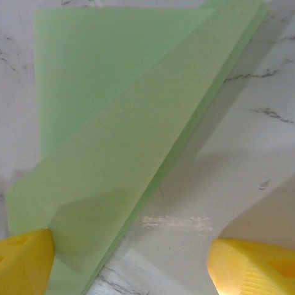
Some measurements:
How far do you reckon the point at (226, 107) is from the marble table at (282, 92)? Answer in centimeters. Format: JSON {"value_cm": 1.5}
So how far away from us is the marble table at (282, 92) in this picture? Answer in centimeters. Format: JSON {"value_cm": 7.0}
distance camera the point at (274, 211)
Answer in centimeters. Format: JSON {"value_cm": 7.9}
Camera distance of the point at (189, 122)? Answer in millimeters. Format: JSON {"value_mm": 82}
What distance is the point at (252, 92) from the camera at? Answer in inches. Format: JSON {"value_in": 2.9}
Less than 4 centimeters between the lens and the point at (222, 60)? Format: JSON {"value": false}
